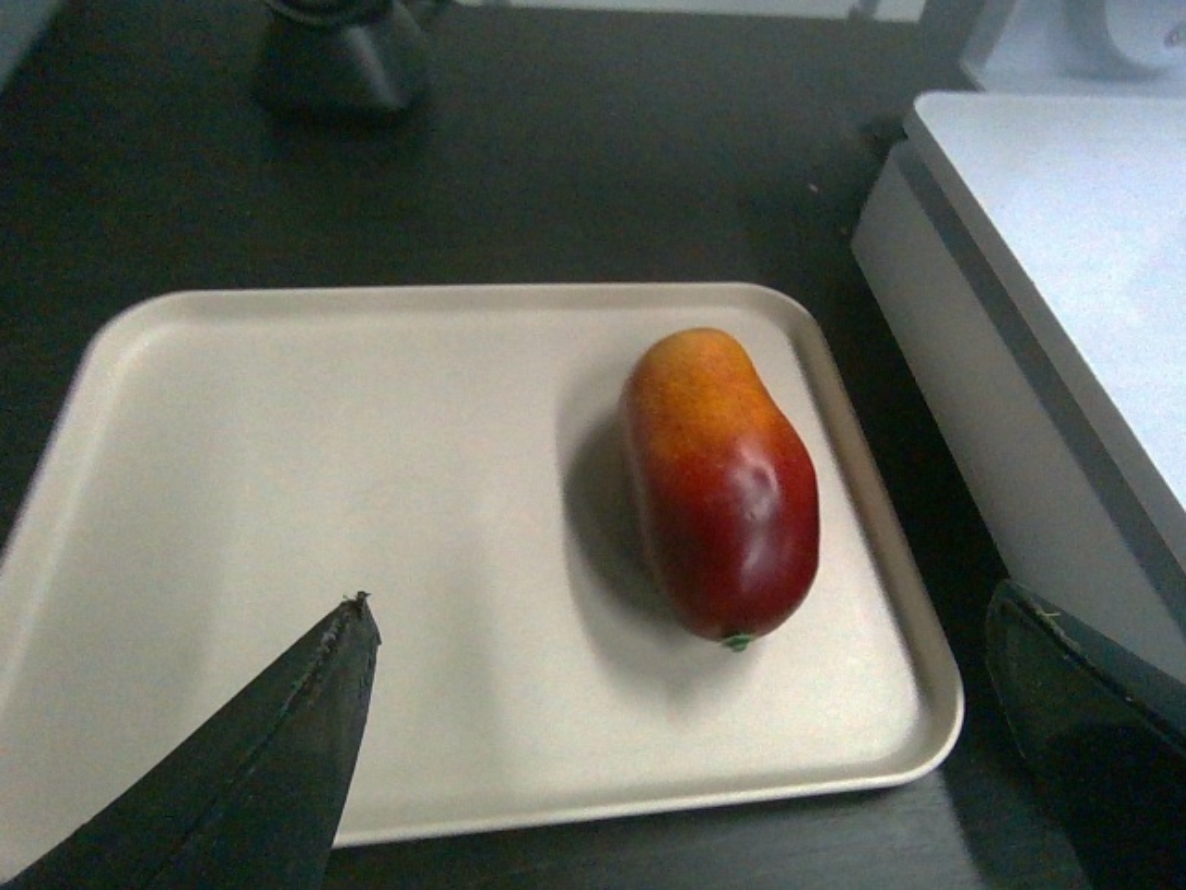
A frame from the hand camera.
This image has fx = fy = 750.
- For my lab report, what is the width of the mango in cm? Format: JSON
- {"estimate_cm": 5.7}
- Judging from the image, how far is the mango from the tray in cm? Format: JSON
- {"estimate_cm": 16.6}
